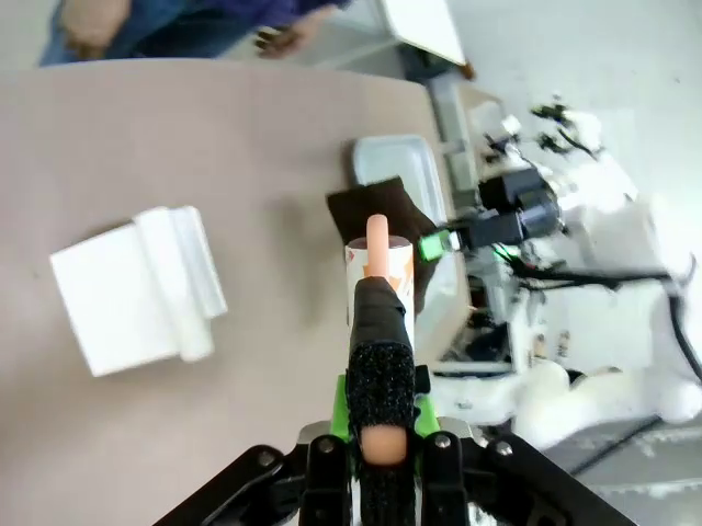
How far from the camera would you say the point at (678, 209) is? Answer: 2.52 m
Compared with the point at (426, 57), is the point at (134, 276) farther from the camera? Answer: no
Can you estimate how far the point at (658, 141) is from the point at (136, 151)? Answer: 3.58 m
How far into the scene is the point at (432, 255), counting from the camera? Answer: 0.41 m
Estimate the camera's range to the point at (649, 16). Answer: 2.09 m
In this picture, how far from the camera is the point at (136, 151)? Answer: 0.31 m
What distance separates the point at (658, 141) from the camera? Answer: 2.46 m
